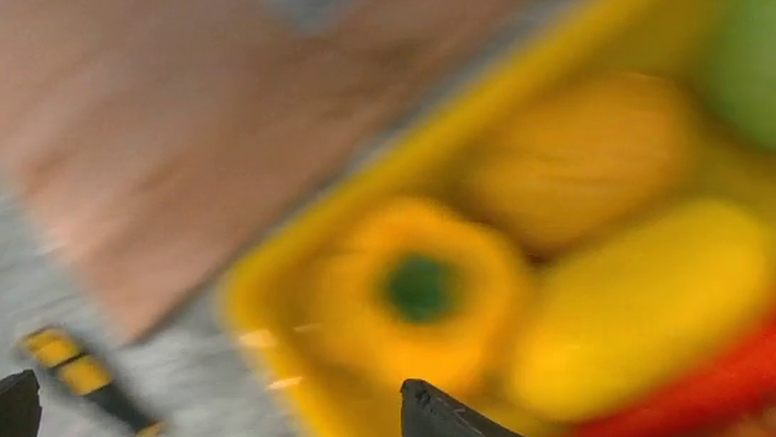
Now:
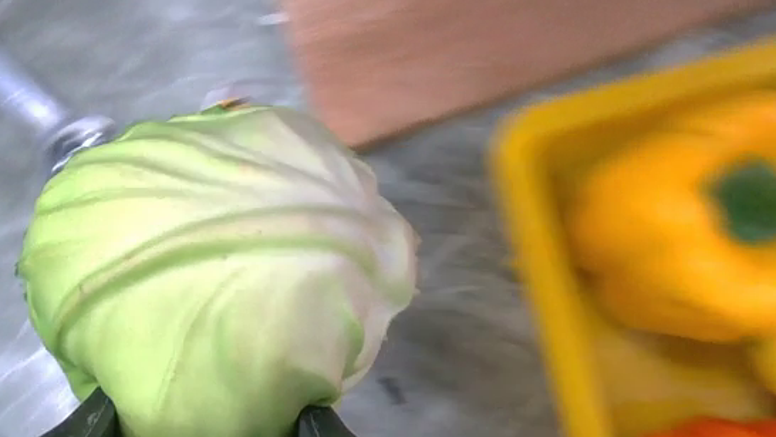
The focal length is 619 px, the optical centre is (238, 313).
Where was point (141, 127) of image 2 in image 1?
moved
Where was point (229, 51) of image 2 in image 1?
[27, 285]
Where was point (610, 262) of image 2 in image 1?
[350, 365]
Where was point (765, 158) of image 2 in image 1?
[415, 252]
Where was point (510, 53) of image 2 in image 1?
[237, 208]
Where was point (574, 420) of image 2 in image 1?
out of view
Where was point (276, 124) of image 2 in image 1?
moved
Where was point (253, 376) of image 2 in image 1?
moved
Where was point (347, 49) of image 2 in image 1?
[112, 252]
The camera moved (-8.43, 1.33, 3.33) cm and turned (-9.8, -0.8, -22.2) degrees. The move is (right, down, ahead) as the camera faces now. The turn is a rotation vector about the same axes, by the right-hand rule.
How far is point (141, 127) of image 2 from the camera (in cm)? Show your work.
Same point in image 1: it moved, so can't triangulate
Depth ~ 12.4 cm
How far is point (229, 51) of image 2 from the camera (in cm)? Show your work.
Same point in image 1: (27, 285)
Lens distortion: small
Without the rotation = (27, 285) rotated by (9.8, 0.8, 22.2) degrees = (77, 101)
Parallax in x = 77 - 229 = -152 px
Pixels from centre = 77 - 238 = -161 px
Depth = (focal length * move right - pixels from centre * move ahead) / parallax = (619 * (-8.43) - (-161) * 3.33) / (-152) = (-5218.17 - (-536.13)) / (-152) = -4682.04 / (-152) = 30.8 cm
